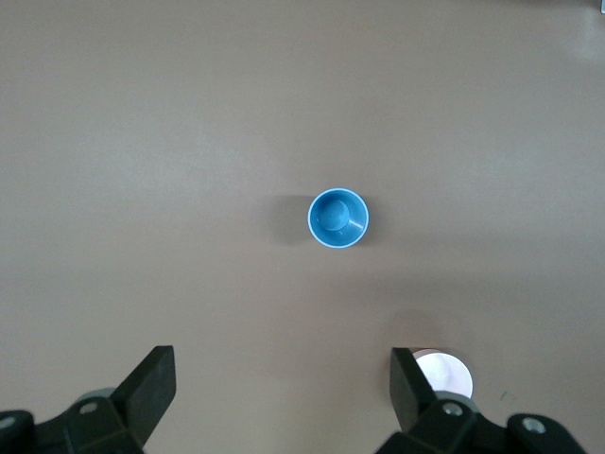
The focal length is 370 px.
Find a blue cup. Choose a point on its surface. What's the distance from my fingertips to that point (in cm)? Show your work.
Where the fingertips would meet: pixel (282, 369), depth ≈ 16.4 cm
Blue cup: pixel (338, 215), depth ≈ 60.3 cm
Ahead = object depth - fingertip depth = 60.3 - 16.4 = 43.9 cm
Right of the fingertips ≈ 6.5 cm
Down from the fingertips ≈ -8.8 cm
Distance = √(ahead² + right² + down²) = √(43.9² + 6.5² + (-8.8)²) = 45.2 cm
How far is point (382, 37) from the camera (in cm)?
59.1
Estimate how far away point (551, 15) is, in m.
0.589
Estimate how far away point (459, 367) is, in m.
0.619
